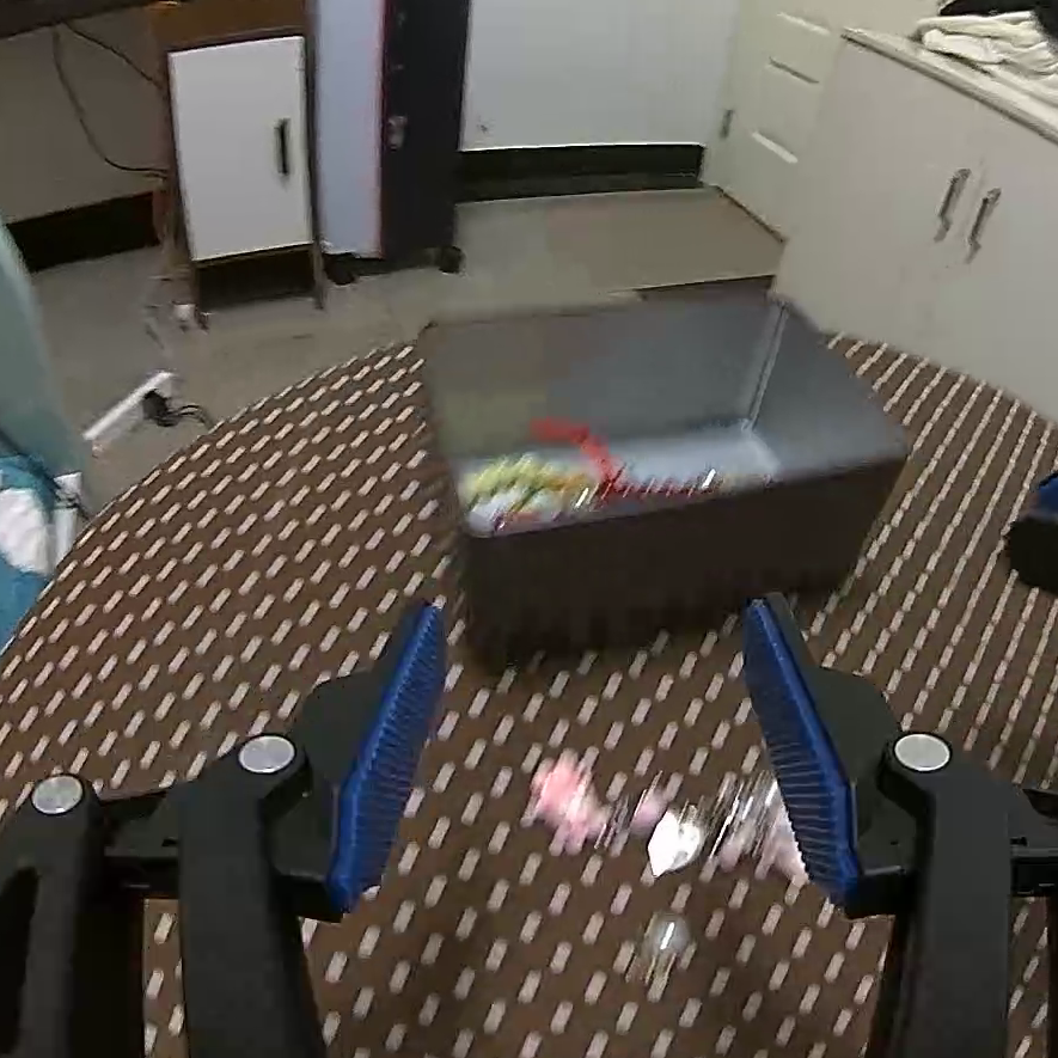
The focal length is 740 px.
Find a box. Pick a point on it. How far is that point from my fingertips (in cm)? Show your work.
Where the fingertips would meet: at (591, 621), depth ≈ 13.1 cm
Box: at (692, 387), depth ≈ 29.3 cm
Ahead = object depth − fingertip depth = 29.3 − 13.1 = 16.2 cm
Right of the fingertips ≈ 4.0 cm
Down from the fingertips ≈ -5.1 cm
Distance = √(ahead² + right² + down²) = √(16.2² + 4.0² + (-5.1)²) = 17.4 cm
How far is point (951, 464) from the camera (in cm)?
31.7
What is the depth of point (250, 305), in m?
1.561
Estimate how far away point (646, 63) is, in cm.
215.4
